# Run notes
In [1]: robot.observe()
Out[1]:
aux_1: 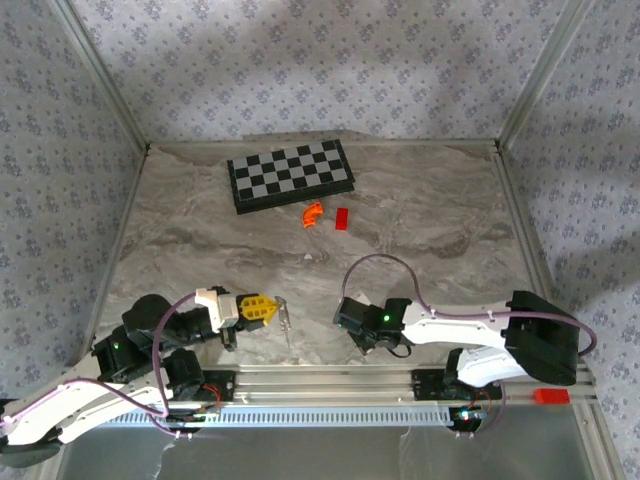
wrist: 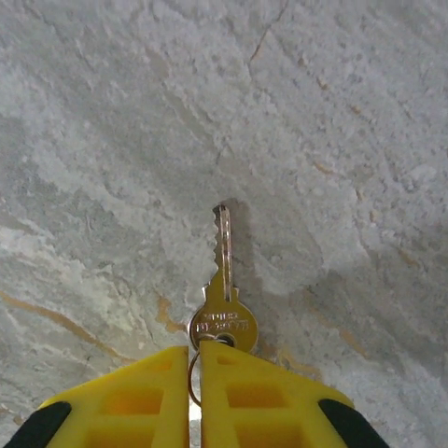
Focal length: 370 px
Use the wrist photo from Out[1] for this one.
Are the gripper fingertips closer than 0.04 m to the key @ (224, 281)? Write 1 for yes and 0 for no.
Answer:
1
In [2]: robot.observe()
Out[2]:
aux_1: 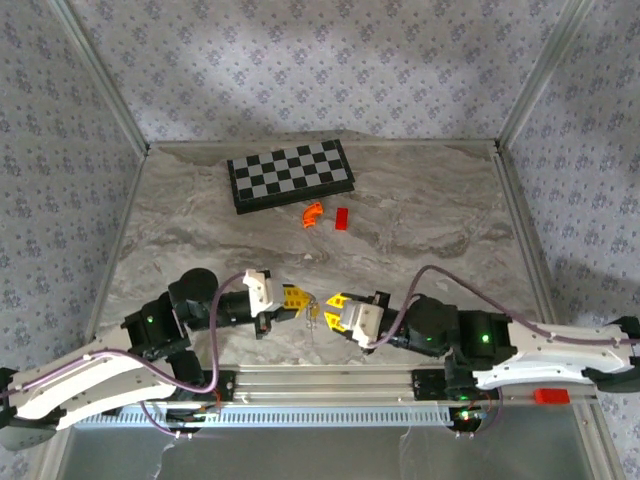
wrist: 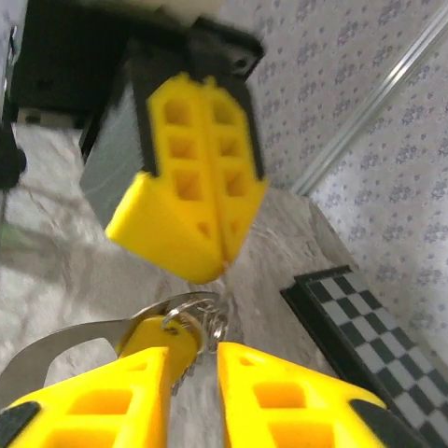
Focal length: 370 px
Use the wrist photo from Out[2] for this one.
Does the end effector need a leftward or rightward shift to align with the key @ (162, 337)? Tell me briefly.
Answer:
Hmm, left.
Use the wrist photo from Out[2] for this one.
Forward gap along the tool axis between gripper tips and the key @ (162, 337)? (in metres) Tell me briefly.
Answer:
0.025 m forward.
